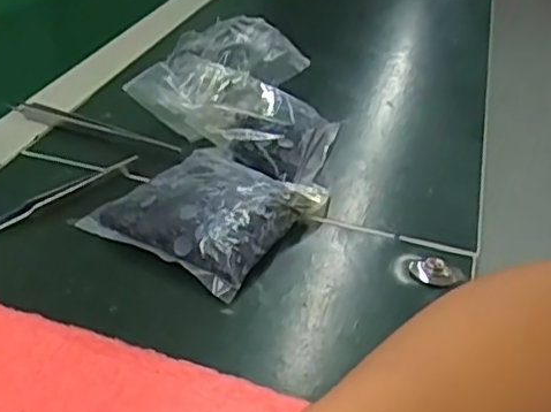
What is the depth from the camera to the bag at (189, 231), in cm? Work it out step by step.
Opposite edges: (74, 224), (327, 193)
True span across the line of sight ≈ 14.9 cm
Span in the image = sqrt((327 - 74)^2 + (224 - 193)^2) = 255 px
Focal length ≈ 700 px
Depth = focal length * true span / span in the image = 700 * 14.9 / 255 = 40.9 cm
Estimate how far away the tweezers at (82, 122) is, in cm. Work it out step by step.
Opposite edges: (10, 105), (175, 151)
True span across the line of sight ≈ 12.2 cm
Span in the image = sqrt((175 - 10)^2 + (151 - 105)^2) = 171 px
Depth = focal length * true span / span in the image = 700 * 12.2 / 171 = 49.9 cm
